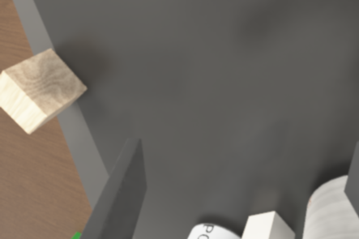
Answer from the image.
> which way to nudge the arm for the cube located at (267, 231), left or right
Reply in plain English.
Right, that's it.
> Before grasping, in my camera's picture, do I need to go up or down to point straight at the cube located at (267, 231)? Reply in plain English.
Move down in the image.
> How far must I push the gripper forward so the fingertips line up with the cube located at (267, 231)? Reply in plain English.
About 39 mm along the axis.
